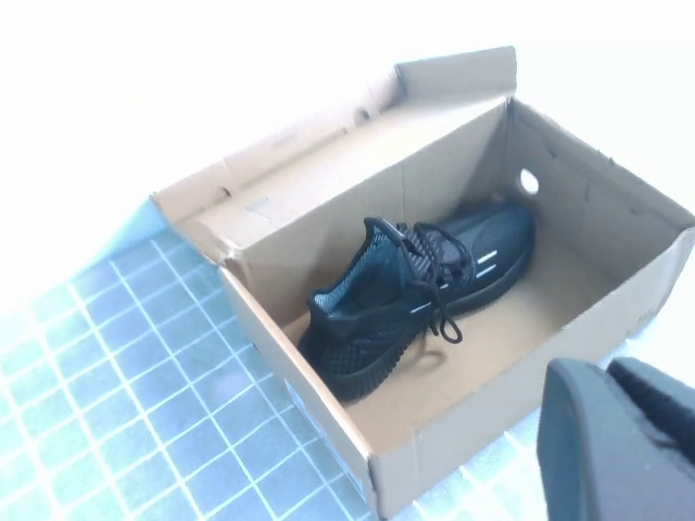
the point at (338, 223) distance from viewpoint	57.4 cm
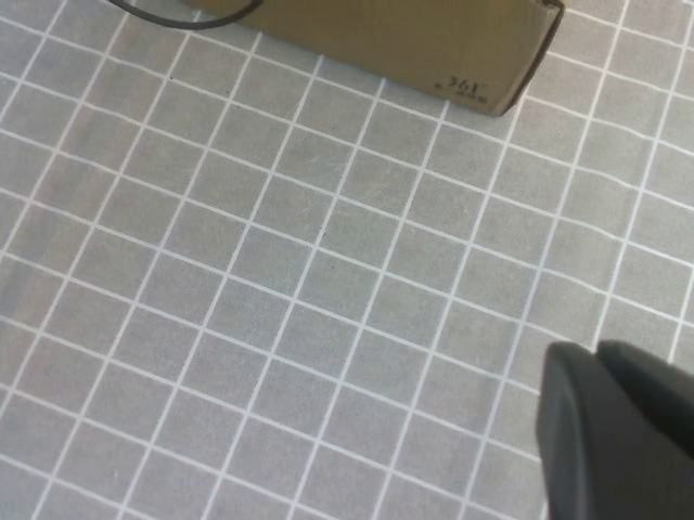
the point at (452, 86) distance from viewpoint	44.4 cm
